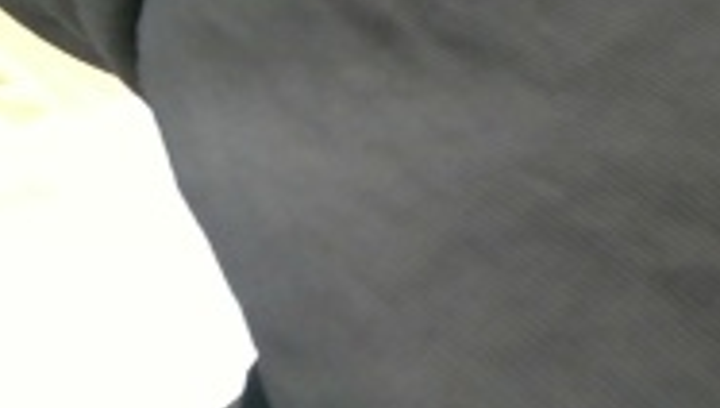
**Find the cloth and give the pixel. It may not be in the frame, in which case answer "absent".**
(x=556, y=144)

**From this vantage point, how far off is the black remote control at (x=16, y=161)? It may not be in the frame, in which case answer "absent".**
absent

